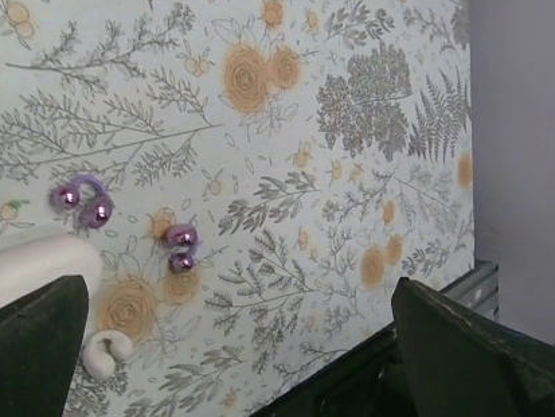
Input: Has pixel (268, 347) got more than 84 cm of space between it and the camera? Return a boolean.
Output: False
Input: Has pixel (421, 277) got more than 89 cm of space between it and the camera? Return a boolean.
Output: False
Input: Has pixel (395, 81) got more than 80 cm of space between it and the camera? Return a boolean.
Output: False
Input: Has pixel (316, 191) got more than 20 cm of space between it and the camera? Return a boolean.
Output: True
